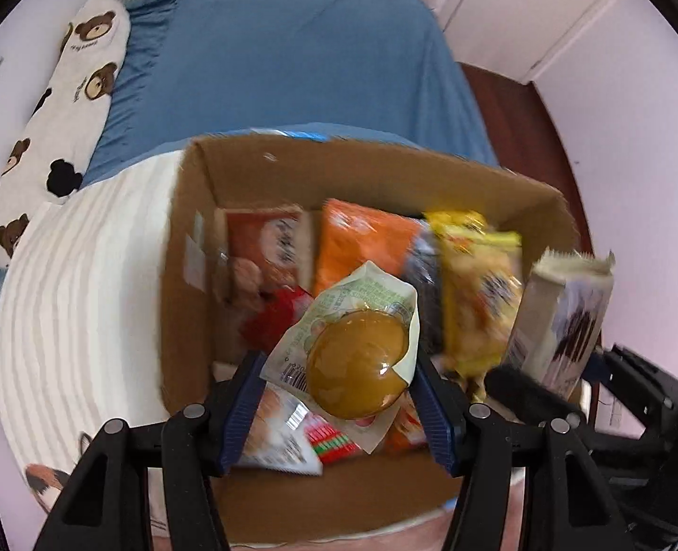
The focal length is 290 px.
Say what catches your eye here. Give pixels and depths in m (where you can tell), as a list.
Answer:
- brown cardboard box [191, 287]: 0.175 m
- white-and-cream striped blanket [82, 287]: 0.198 m
- plain blue bedsheet [286, 60]: 0.663 m
- bear-print pillow [68, 112]
- bun packet [357, 363]: 0.093 m

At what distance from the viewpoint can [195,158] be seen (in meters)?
0.151

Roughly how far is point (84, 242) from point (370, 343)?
302 millimetres

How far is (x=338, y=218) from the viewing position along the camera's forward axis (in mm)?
216

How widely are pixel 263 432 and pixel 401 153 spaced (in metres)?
0.216

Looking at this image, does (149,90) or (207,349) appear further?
(149,90)

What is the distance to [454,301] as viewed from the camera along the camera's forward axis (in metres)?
0.226

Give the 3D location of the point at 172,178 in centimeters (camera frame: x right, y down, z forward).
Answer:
(-16.8, -9.8, 24.7)

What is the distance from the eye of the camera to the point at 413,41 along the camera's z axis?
72.5cm

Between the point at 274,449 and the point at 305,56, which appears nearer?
the point at 274,449

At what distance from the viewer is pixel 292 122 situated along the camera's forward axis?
0.642 meters

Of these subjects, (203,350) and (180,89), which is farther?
(180,89)

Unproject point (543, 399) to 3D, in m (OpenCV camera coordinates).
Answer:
(0.084, 0.050, 0.090)

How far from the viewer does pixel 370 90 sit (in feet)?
2.227

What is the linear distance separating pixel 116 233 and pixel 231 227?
0.126 metres

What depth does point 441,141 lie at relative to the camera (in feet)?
2.194

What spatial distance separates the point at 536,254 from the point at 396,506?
269 mm

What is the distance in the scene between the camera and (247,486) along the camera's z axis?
0.574ft
